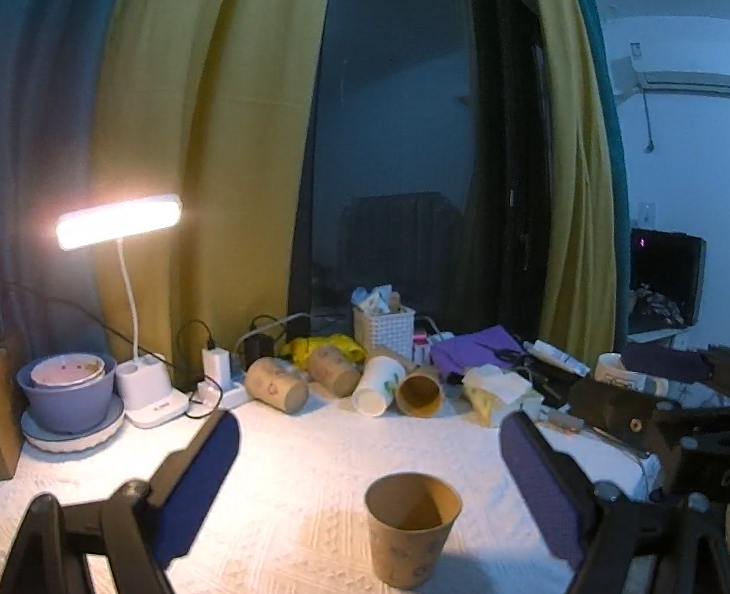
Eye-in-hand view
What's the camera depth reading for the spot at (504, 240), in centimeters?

117.3 cm

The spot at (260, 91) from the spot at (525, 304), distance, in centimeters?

106.5 cm

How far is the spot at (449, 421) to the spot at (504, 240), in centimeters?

84.8 cm

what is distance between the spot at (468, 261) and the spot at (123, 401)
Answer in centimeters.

111.8 cm

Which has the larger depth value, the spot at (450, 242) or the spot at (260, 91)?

The spot at (450, 242)

